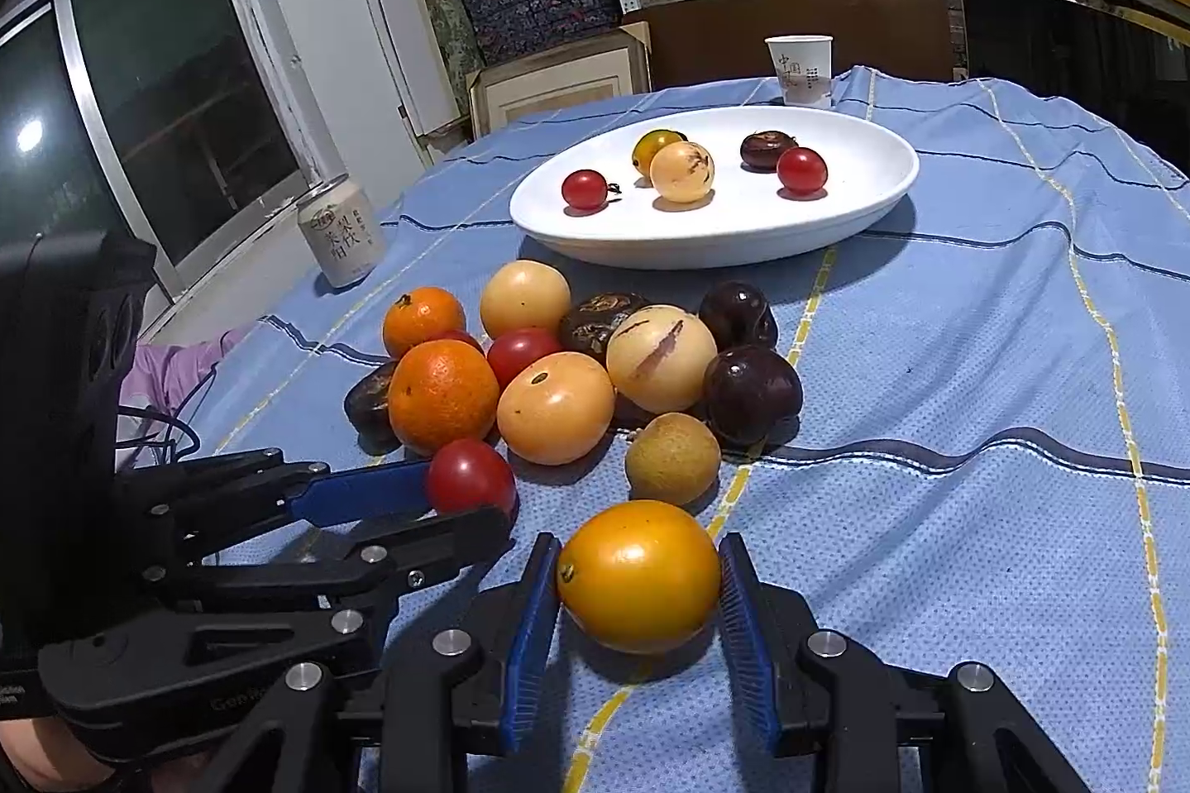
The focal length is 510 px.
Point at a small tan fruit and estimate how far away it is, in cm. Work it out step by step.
Pixel: (672, 461)
Edge pixels: (628, 451), (719, 465)
Apparent size = sqrt((719 - 628)^2 + (465 - 451)^2) = 92 px
True size: about 2.7 cm
Depth = focal length * true size / apparent size = 510 * 2.7 / 92 = 15.0 cm
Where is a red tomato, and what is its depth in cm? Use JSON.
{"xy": [465, 476], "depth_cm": 15.7}
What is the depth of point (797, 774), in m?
0.094
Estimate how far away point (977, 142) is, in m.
0.331
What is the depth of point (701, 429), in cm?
15.3
